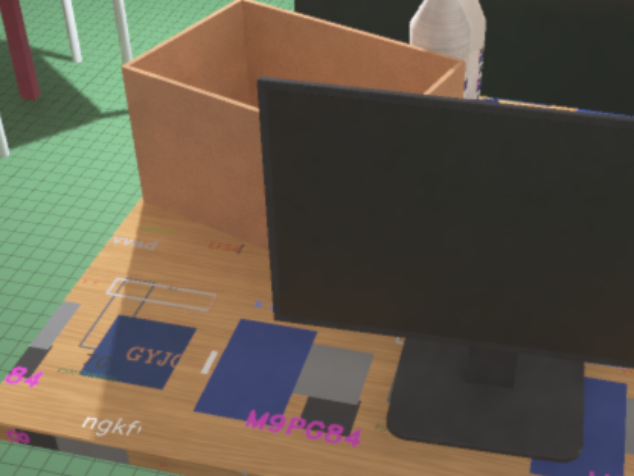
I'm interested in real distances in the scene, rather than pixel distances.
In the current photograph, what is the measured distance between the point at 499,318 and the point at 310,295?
210 mm

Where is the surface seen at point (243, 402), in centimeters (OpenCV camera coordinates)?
(-8.3, 18.6, 111.4)

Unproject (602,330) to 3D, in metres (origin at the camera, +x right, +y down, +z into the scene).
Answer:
(0.305, 0.099, 1.000)

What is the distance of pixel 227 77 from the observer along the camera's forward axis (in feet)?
4.876

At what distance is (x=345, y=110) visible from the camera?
90.9cm

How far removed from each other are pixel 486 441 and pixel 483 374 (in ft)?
0.280

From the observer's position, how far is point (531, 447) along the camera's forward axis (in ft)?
3.381

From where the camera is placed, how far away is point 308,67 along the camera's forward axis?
4.754ft

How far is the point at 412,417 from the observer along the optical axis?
3.517 ft

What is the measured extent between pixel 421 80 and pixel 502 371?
18.13 inches

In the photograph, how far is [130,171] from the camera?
8.446ft

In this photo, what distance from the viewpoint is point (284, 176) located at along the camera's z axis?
3.198 feet

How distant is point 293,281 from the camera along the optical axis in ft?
3.480
